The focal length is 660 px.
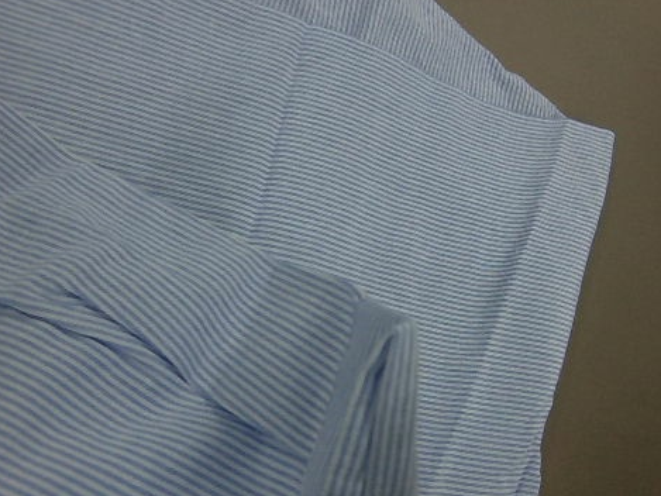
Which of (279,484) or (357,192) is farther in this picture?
(357,192)

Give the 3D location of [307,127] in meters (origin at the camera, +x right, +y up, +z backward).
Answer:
(-0.010, 0.052, -0.282)

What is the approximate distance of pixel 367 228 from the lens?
0.284 metres

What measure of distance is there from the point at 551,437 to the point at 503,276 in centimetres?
7.9

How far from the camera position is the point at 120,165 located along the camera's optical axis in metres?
0.247

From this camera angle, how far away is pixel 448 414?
277 mm

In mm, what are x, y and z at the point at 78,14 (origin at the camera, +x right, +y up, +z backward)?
(-95, 88, -252)

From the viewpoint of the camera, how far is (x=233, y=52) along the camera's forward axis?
276 millimetres

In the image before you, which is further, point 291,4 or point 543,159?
point 543,159

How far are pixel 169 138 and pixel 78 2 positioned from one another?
2.40 inches

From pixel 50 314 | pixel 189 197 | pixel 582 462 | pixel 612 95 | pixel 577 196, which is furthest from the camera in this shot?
pixel 612 95

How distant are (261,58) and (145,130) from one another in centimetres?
6.0

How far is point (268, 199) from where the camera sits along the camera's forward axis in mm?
269

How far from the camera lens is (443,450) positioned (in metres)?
0.270

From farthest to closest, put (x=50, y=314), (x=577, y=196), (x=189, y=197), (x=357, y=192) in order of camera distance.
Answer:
(x=577, y=196) → (x=357, y=192) → (x=189, y=197) → (x=50, y=314)

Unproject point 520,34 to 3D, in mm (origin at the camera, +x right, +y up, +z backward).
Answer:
(103, 116, -354)

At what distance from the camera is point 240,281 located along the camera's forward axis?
254 millimetres

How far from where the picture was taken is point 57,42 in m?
0.247

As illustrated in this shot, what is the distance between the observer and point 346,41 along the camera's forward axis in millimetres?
299

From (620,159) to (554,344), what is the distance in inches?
5.03

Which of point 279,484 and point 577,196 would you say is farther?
point 577,196

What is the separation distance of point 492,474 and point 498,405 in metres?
0.029

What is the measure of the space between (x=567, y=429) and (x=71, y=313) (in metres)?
0.227
